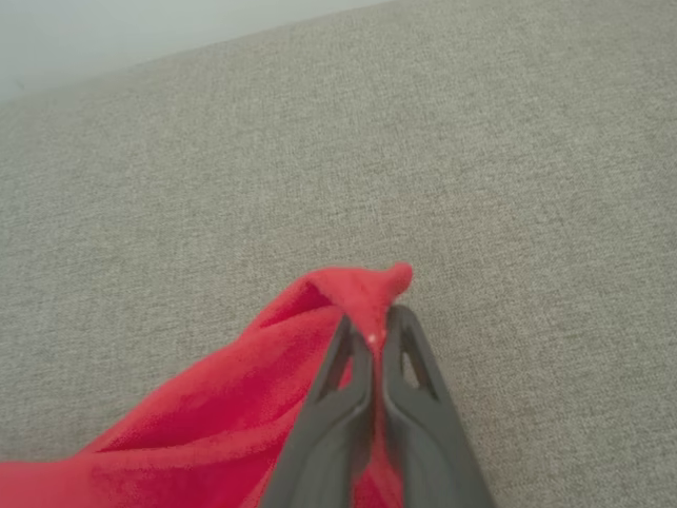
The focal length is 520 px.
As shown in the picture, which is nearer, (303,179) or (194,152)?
(303,179)

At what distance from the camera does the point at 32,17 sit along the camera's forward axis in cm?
46.5

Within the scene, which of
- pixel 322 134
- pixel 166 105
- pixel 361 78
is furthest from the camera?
pixel 166 105

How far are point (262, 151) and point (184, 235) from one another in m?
0.055

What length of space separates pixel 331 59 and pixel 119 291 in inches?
6.35

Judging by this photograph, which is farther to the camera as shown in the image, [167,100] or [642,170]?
[167,100]

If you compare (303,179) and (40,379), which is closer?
(40,379)

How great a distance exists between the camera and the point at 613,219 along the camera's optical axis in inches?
7.21

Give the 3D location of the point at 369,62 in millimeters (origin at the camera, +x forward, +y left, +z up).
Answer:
(276, -16, 99)

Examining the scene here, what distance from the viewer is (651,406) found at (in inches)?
5.66

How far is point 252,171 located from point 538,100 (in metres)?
0.132

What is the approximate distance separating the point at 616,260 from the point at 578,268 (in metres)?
0.014

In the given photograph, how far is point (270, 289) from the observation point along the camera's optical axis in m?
0.198

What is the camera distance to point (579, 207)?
7.47 inches

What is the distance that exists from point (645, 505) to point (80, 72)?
0.542 m

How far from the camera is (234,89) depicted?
289 millimetres

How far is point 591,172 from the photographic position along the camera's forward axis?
19.8cm

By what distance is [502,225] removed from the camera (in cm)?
19.2

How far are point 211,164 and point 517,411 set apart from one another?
6.92 inches

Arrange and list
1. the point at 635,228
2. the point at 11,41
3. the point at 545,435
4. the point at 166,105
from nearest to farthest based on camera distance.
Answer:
the point at 545,435, the point at 635,228, the point at 166,105, the point at 11,41

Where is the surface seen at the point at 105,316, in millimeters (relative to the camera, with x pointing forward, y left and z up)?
(209, 90, -25)

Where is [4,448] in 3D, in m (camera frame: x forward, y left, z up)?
(0.185, 0.118, -0.069)

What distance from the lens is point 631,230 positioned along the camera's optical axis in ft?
0.587
